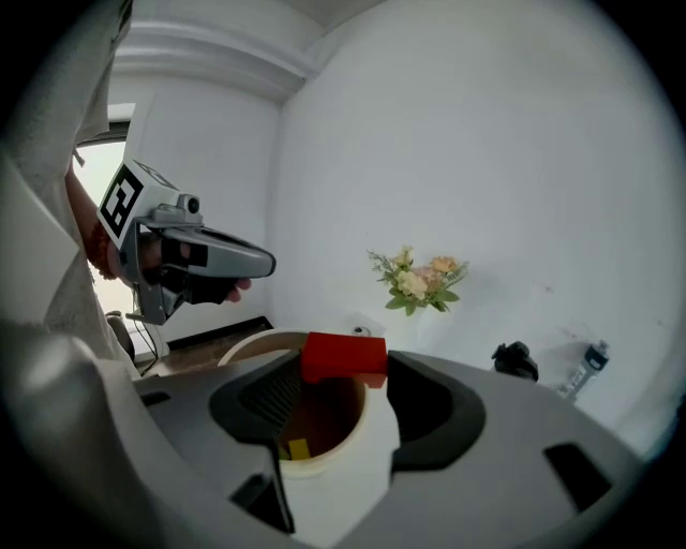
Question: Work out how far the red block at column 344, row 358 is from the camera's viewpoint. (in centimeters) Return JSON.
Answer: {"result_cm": 9.7}

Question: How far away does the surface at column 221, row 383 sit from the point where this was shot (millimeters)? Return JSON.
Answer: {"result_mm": 46}

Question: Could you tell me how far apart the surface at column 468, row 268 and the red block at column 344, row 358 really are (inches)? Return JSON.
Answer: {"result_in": 16.3}

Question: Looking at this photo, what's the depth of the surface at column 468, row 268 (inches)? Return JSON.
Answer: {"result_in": 13.8}

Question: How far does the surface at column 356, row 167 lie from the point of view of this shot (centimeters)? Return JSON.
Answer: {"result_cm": 54.3}

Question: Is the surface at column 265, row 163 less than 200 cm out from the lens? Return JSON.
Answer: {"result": true}

